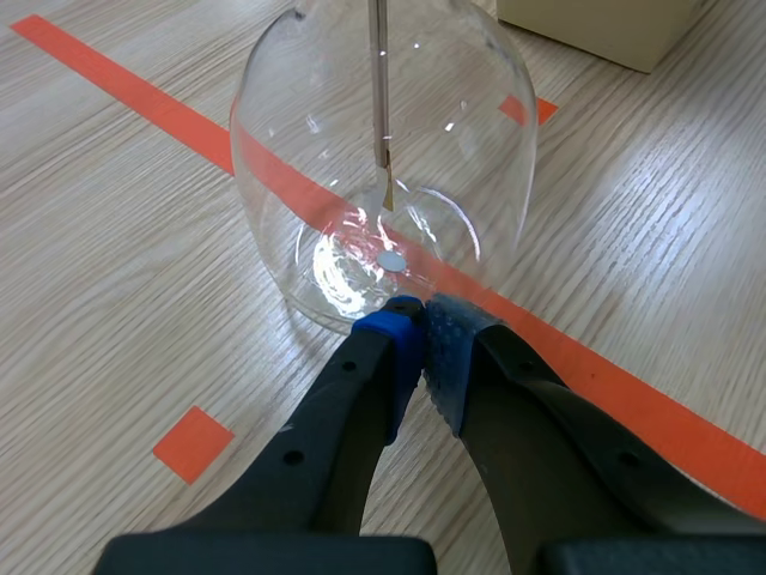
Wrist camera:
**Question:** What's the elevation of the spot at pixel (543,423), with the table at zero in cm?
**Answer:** 7.5 centimetres

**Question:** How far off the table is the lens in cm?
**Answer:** 15.5 centimetres

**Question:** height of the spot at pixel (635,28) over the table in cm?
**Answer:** 2.0 centimetres

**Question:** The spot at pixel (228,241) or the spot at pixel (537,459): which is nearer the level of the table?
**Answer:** The spot at pixel (228,241)

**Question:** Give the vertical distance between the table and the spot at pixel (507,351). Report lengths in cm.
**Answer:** 6.6 centimetres

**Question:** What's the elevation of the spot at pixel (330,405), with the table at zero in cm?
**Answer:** 7.8 centimetres

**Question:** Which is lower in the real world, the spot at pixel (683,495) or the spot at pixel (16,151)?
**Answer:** The spot at pixel (16,151)

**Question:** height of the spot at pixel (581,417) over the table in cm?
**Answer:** 7.9 centimetres

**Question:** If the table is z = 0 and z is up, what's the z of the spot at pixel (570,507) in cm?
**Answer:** 7.6 centimetres

